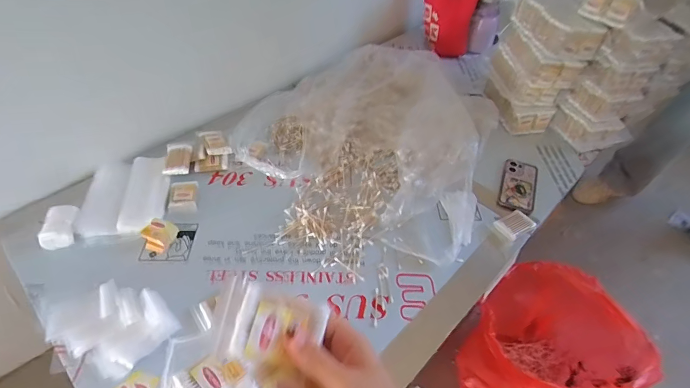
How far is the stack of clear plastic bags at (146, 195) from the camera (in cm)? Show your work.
Edge pixels: (152, 157), (136, 232)
Actual size ≈ 16.4 cm
Size in pixels = √((152 - 136)² + (232 - 157)²) = 77 px
Focal length ≈ 380 px
Distance from the camera = focal length × actual size / size in pixels = 380 × 16.4 / 77 = 80.9 cm
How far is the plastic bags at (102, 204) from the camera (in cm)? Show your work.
Edge pixels: (110, 163), (94, 236)
Actual size ≈ 15.9 cm
Size in pixels = √((110 - 94)² + (236 - 163)²) = 75 px
Distance from the camera = focal length × actual size / size in pixels = 380 × 15.9 / 75 = 80.6 cm
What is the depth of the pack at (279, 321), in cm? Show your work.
Edge pixels: (247, 316), (329, 316)
Actual size ≈ 6.7 cm
Size in pixels = 329 - 247 = 82 px
Distance from the camera = focal length × actual size / size in pixels = 380 × 6.7 / 82 = 31.0 cm
